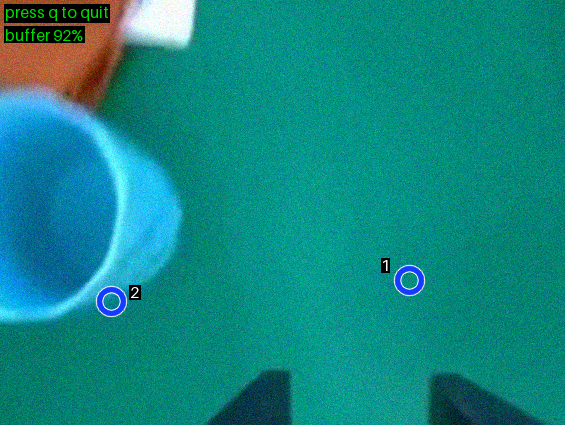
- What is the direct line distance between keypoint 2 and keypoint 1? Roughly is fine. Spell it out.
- Sixteen centimetres
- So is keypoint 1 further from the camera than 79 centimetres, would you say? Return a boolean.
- False
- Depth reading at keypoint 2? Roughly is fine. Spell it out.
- Forty centimetres
